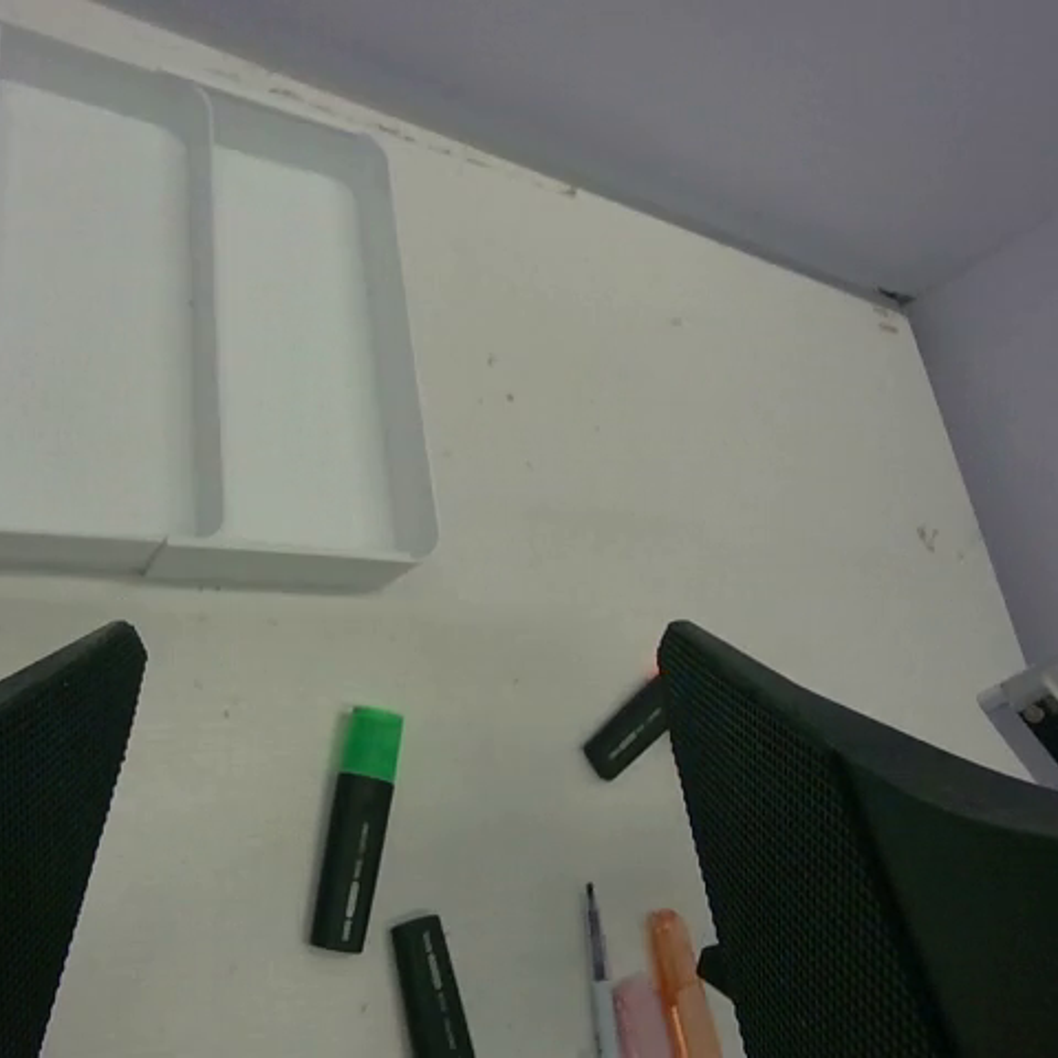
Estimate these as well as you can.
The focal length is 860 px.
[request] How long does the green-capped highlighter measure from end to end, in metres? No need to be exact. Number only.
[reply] 0.10
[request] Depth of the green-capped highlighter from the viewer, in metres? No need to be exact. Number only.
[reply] 0.38
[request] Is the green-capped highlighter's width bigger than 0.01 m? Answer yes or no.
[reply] Yes
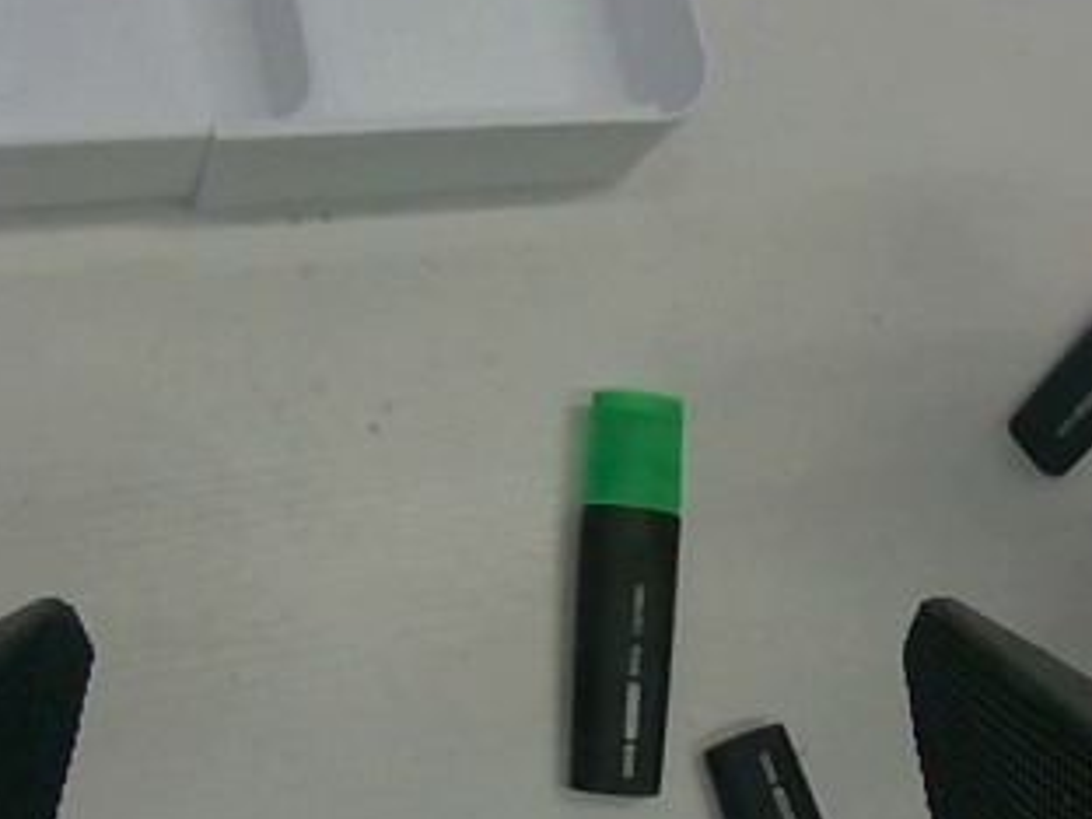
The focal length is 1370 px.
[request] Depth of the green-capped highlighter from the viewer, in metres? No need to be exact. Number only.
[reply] 0.36
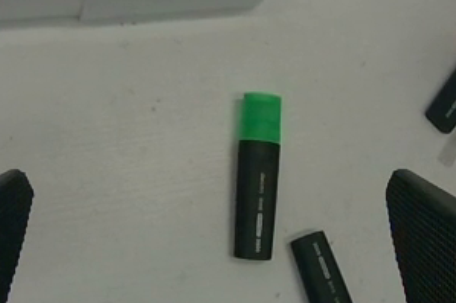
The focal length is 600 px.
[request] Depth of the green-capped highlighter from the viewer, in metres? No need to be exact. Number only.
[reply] 0.37
